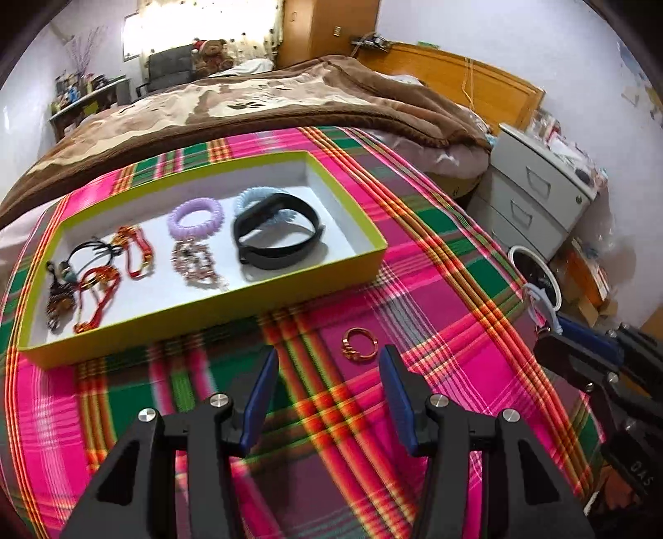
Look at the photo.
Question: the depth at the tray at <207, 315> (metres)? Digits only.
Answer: 0.129

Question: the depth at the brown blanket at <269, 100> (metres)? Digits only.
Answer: 0.749

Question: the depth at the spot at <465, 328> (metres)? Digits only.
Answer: 0.161

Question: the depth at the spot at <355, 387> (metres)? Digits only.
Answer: 0.130

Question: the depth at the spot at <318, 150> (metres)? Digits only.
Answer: 0.299

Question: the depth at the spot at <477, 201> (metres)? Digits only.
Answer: 0.803

